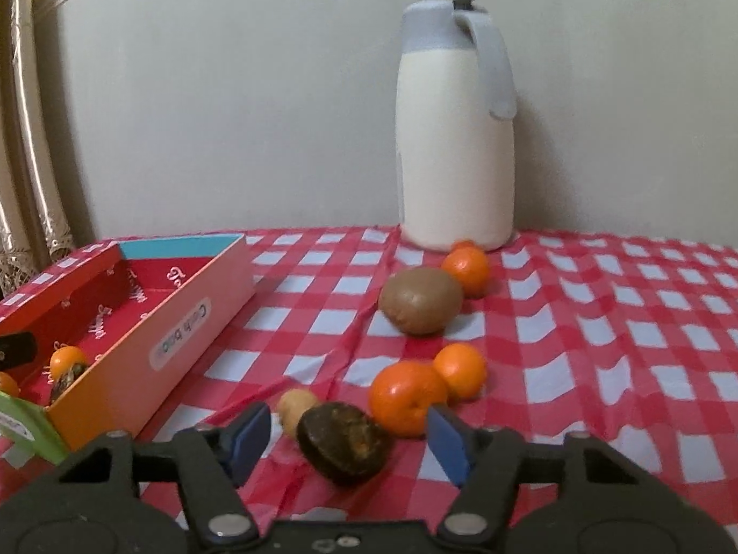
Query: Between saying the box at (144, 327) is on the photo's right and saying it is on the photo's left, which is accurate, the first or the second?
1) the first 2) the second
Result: 2
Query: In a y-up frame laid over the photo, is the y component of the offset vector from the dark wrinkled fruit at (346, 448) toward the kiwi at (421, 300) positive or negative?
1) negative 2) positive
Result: 2
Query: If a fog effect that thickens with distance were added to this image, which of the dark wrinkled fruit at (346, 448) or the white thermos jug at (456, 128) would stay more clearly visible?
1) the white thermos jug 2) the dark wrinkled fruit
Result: 2
